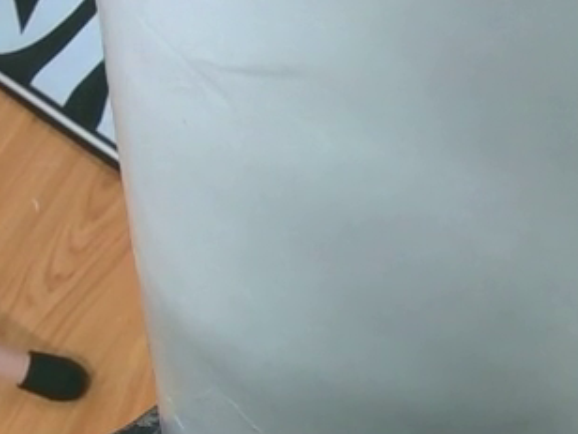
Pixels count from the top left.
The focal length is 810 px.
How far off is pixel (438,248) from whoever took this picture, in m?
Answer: 0.062 metres.
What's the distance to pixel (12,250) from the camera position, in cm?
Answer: 43.2 centimetres.
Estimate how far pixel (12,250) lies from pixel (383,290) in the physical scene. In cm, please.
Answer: 39.5 centimetres.
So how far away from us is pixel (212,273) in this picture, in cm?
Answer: 7.2 centimetres.
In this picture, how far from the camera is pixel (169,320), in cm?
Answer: 8.0 centimetres.
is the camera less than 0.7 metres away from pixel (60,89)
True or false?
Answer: True.
